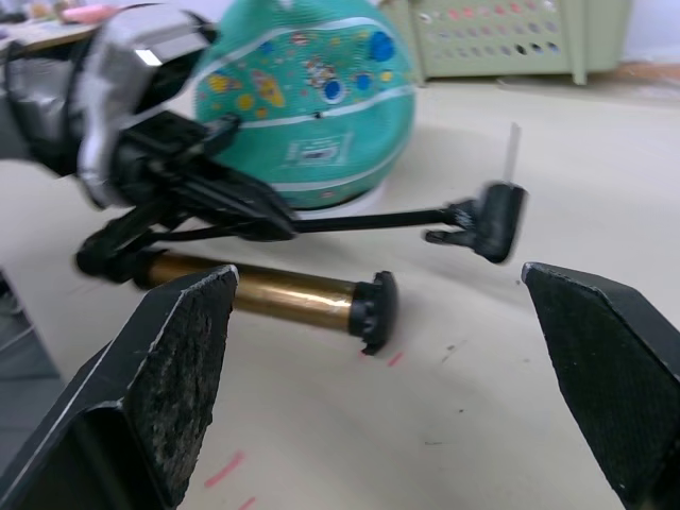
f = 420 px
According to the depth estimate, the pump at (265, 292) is 24.8 cm from the camera.
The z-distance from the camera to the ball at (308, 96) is 30.8 cm.
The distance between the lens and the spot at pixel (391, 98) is 28.2 cm.
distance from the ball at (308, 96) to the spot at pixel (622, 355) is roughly 28.3 cm
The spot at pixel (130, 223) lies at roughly 23.1 cm from the camera.
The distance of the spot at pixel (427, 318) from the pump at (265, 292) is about 9.6 cm.
